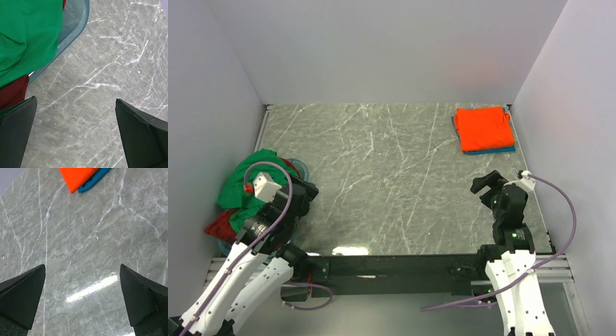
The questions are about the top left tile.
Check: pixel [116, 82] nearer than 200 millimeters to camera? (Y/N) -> N
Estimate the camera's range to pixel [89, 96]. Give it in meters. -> 0.359 meters
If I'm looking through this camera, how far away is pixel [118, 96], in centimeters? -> 41.9 centimeters
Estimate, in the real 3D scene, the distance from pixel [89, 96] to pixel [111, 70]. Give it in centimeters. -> 10.3 centimeters
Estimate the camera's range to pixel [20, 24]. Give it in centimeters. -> 18.3 centimeters
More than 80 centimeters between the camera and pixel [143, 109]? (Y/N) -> N
